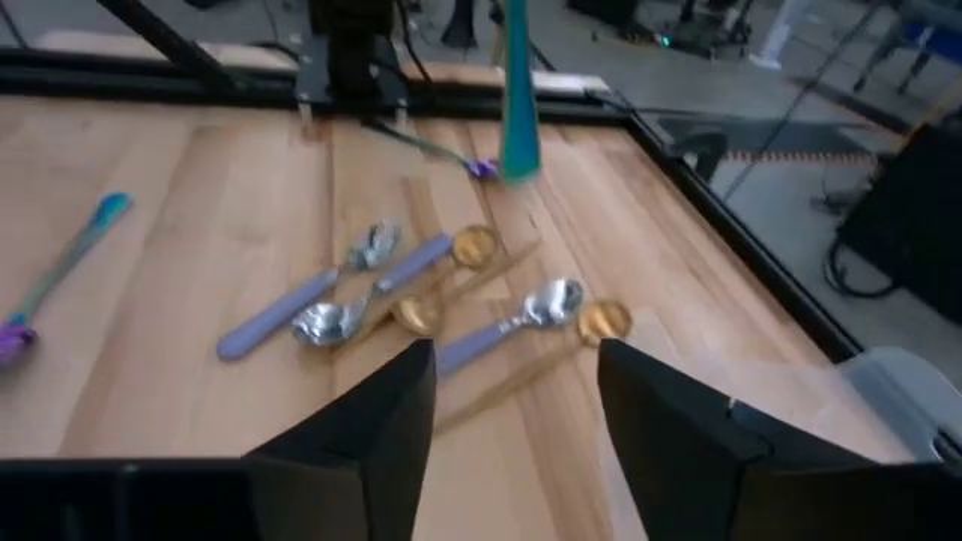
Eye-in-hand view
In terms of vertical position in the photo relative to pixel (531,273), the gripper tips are further down.
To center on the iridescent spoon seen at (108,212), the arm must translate left.
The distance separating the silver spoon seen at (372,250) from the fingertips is 29.2 centimetres.
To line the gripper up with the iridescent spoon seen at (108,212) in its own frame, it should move 29.6 centimetres to the left and 3.1 centimetres down.
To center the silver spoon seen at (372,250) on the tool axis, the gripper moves 9.5 centimetres to the left and 6.2 centimetres down.
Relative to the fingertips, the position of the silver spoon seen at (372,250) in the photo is higher.
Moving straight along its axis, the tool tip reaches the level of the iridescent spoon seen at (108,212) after 26.8 centimetres.
